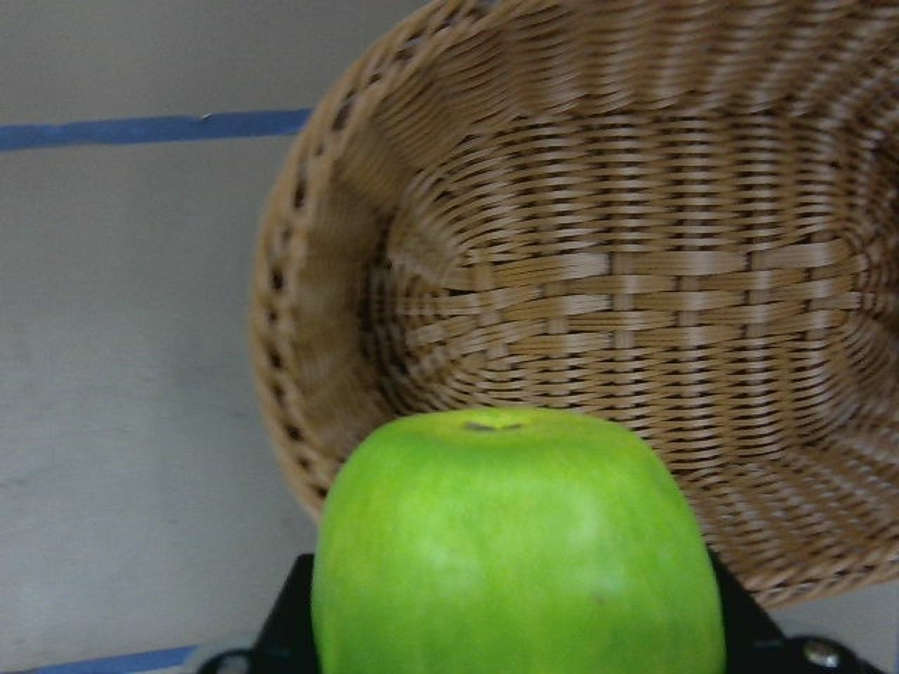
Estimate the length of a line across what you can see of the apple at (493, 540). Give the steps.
Physical span ≈ 7.9 cm
Opposite edges: (319, 540), (703, 540)
Span in the image = 703 − 319 = 384 px
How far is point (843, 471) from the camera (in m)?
0.310
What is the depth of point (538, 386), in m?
0.299
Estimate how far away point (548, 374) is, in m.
0.298
